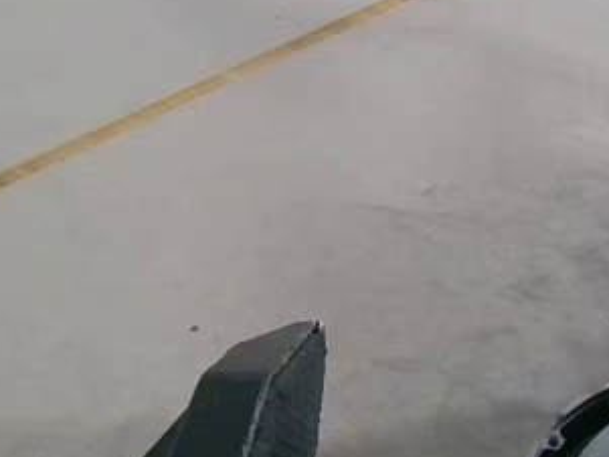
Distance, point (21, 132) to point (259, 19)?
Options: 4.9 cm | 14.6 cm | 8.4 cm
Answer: 14.6 cm
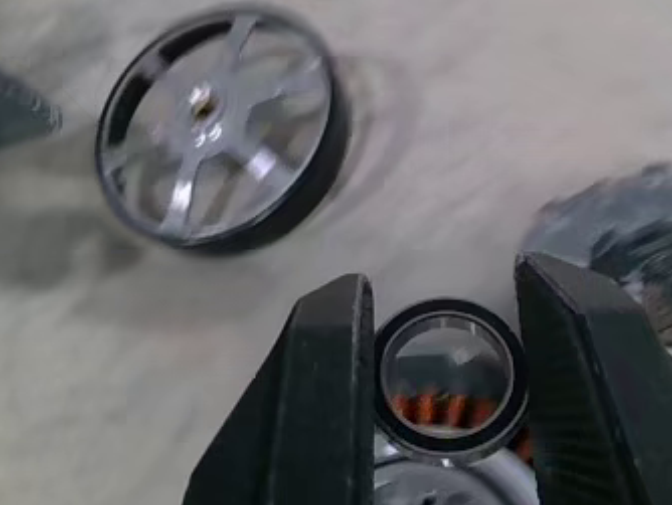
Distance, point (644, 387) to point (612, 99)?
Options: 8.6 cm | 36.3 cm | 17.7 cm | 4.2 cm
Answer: 17.7 cm
